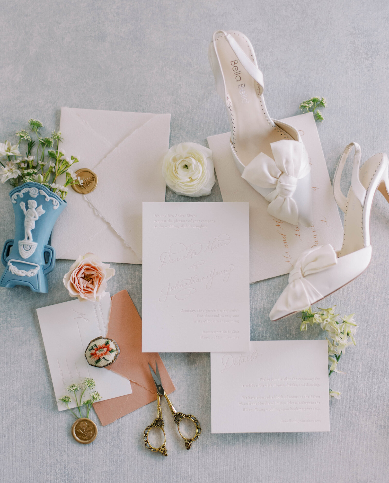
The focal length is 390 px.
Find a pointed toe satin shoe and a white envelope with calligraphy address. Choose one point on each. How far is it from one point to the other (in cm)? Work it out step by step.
Pointed toe satin shoe: pixel (260, 132), depth ≈ 46.1 cm
White envelope with calligraphy address: pixel (269, 228), depth ≈ 45.4 cm
Offset in the image plane ≈ 11.5 cm
Depth offset = 46.1 − 45.4 = 0.7 cm
Straight-line distance = √(offset in the image plane² + depth offset²) = √(11.5² + 0.7²) = 11.5 cm
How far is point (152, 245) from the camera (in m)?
0.445
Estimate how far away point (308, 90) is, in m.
0.471
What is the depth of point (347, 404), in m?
0.446
